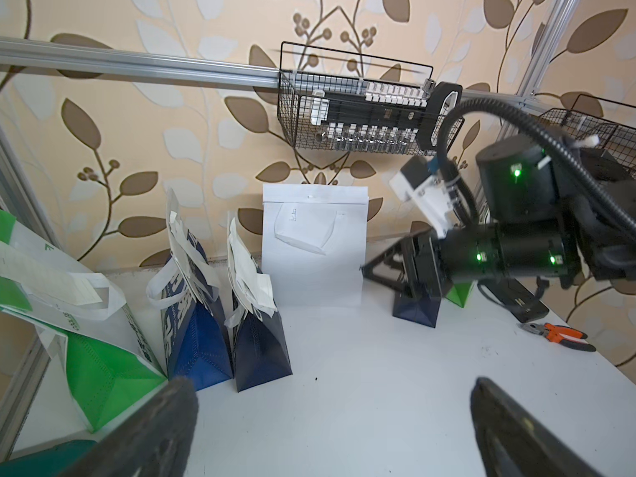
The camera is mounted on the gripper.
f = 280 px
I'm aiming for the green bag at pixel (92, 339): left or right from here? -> left
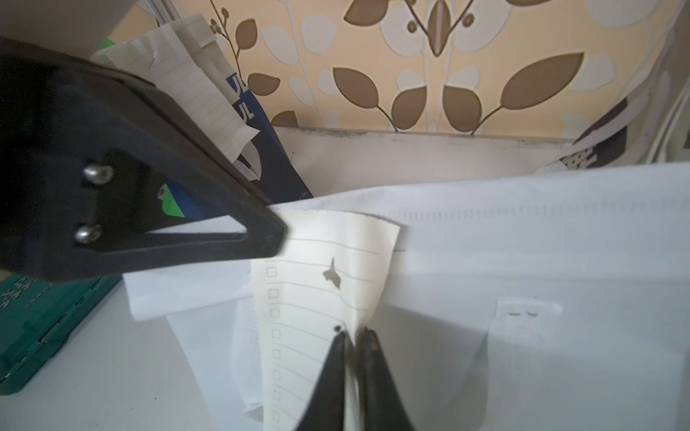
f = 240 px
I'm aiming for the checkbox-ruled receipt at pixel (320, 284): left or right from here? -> left
